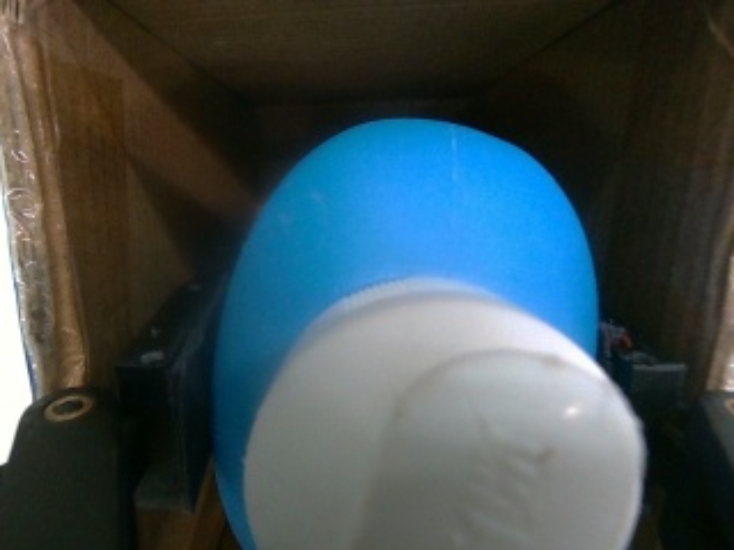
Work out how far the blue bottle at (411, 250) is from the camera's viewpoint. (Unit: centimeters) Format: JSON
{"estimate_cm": 6.9}

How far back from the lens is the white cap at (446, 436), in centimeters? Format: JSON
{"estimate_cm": 5.1}

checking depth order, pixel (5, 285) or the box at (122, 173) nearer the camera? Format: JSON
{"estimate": "box at (122, 173)"}

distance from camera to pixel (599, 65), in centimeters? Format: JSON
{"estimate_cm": 9.0}

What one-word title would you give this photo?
Bottle

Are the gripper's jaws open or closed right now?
The gripper is open, with its jaws apart on either side of the view.

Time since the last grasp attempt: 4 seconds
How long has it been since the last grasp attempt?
4 seconds

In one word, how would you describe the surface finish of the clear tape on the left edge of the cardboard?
Shiny

